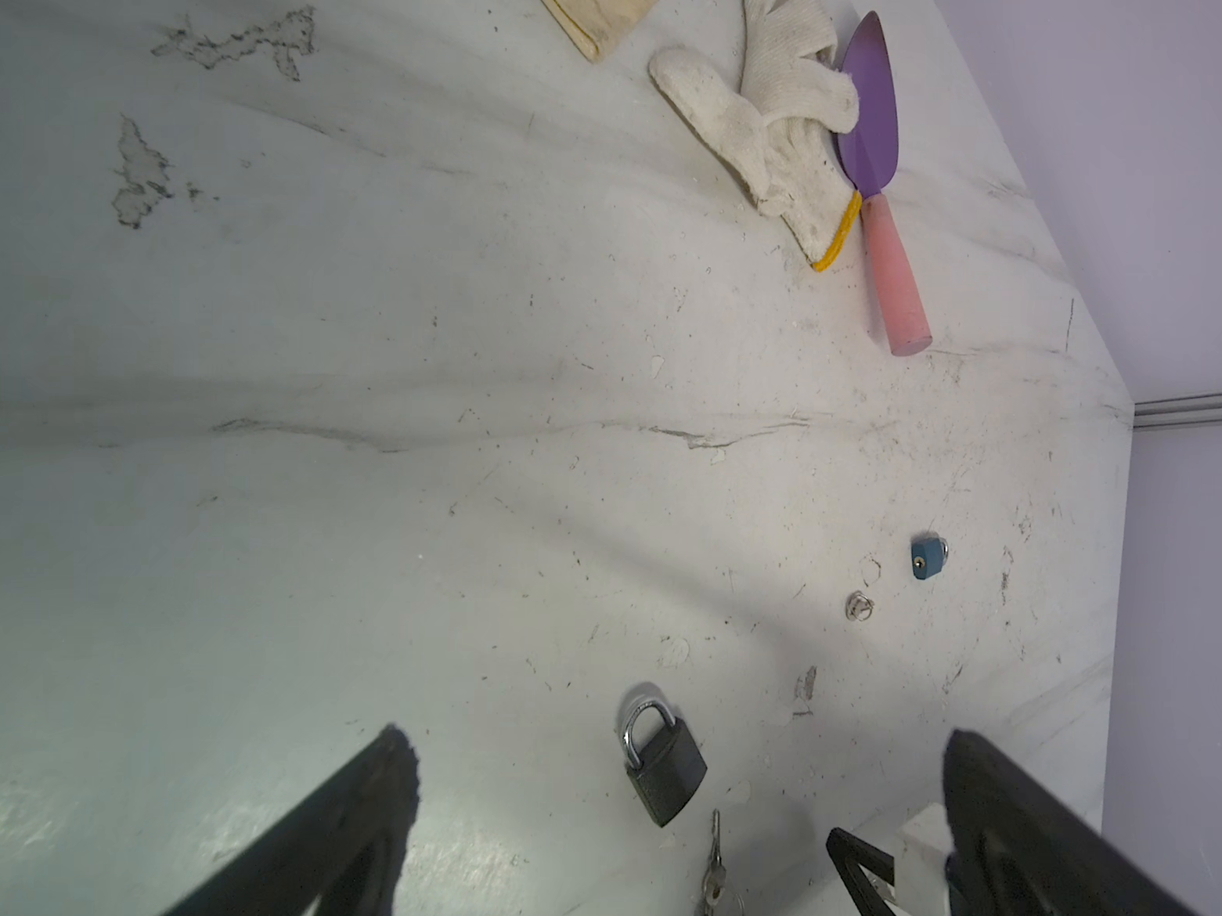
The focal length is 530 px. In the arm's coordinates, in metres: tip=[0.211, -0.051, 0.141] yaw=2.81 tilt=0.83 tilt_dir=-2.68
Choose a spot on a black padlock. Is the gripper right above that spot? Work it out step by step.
Black padlock: at (665, 768)
Going straight down, the gripper lands at: (467, 635)
Error right in the image ~ 0.082 m
Error up in the image ~ -0.063 m
Image right, in the arm's axes = (cos(yaw), sin(yaw)) = (cos(2.81), sin(2.81)) = (-0.946, 0.326)
Image up, in the arm's axes = (-sin(yaw), cos(yaw)) = (-0.326, -0.946)
Move = error right * image right + error up * image up = 0.082 * (-0.946, 0.326) + (-0.063) * (-0.326, -0.946) = (-0.057, 0.086) m
Goal = tip + move = (0.211, -0.051) + (-0.057, 0.086) = (0.154, 0.035) m
Length of the move = sqrt((-0.057)**2 + 0.086**2) = 0.103 m
Lined up (within 0.02 m)? 0.103 >= 0.02, so no
